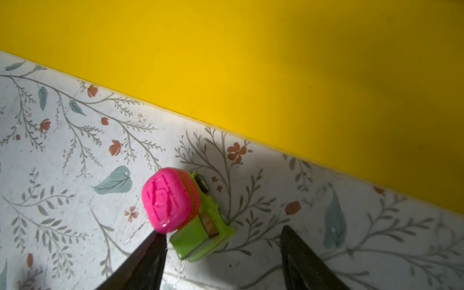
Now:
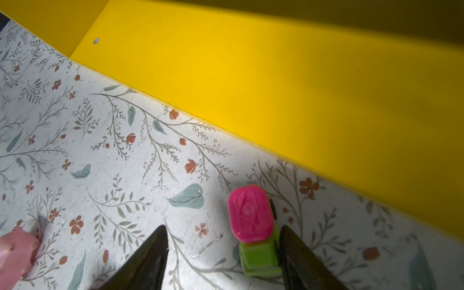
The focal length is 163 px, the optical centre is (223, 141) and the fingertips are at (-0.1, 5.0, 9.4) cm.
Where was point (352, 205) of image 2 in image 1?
[277, 164]
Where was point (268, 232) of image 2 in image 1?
[189, 211]
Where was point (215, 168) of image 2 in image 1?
[142, 146]
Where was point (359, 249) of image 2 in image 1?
[282, 205]
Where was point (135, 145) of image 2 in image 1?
[51, 132]
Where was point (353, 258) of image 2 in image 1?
[277, 215]
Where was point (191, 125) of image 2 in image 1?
[112, 101]
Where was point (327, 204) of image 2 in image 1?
[254, 166]
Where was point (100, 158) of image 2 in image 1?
[11, 153]
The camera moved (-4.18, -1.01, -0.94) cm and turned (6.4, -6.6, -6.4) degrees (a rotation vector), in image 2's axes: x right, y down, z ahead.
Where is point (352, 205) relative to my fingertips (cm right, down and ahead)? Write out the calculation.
Match in image 1: (277, 164)
Lens distortion: small
Corrected for the turn = (277, 164) rotated by (-6.4, 6.6, 6.4) degrees = (296, 192)
Shift in x = 296 − 352 = -56 px
Pixels from centre = 296 − 223 = 73 px
Depth = (focal length × move right − pixels from centre × move ahead) / shift = (163 × (-4.18) − 73 × (-0.94)) / (-56) = (-681.34 − (-68.62)) / (-56) = -612.72 / (-56) = 10.9 cm
Right of the camera ≈ 8.7 cm
Down from the camera ≈ 4.1 cm
Offset = (right, down, depth) − fingertips = (8.7, 4.1, 10.9) − (-0.1, 5.0, 9.4) = (8.8, -0.9, 1.5) cm
Between the fingers? no
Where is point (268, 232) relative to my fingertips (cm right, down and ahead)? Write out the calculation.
Match in image 1: (189, 211)
Lens distortion: small
Corrected for the turn = (189, 211) rotated by (-6.4, 6.6, 6.4) degrees = (198, 229)
Shift in x = 198 − 268 = -70 px
Pixels from centre = 198 − 223 = -25 px
Depth = (focal length × move right − pixels from centre × move ahead) / shift = (163 × (-4.18) − (-25) × (-0.94)) / (-70) = (-681.34 − 23.5) / (-70) = -704.84 / (-70) = 10.1 cm
Right of the camera ≈ 2.8 cm
Down from the camera ≈ 5.3 cm
Offset = (right, down, depth) − fingertips = (2.8, 5.3, 10.1) − (-0.1, 5.0, 9.4) = (2.9, 0.3, 0.7) cm
Between the fingers? maybe
